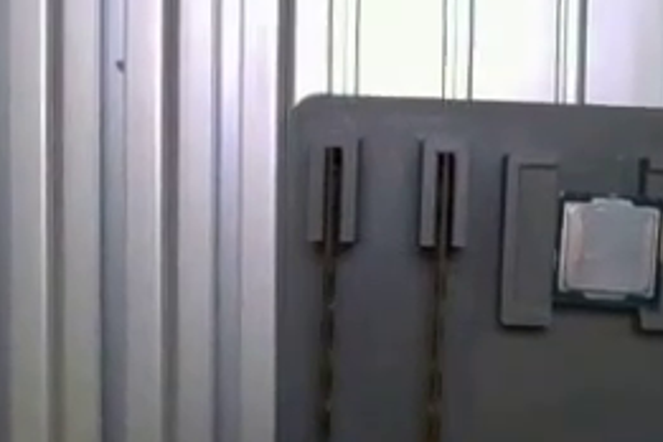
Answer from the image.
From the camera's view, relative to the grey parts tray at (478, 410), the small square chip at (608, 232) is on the right.
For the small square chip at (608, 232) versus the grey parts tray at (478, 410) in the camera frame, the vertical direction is up.
